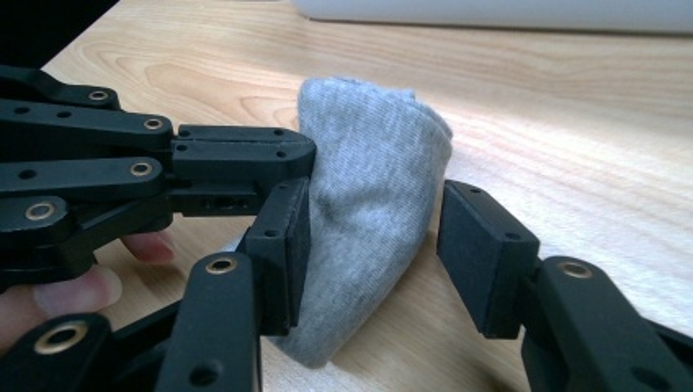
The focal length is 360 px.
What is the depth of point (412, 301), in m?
0.108
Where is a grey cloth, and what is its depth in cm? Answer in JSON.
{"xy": [371, 203], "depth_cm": 8.9}
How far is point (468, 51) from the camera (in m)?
0.155
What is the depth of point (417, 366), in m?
0.098
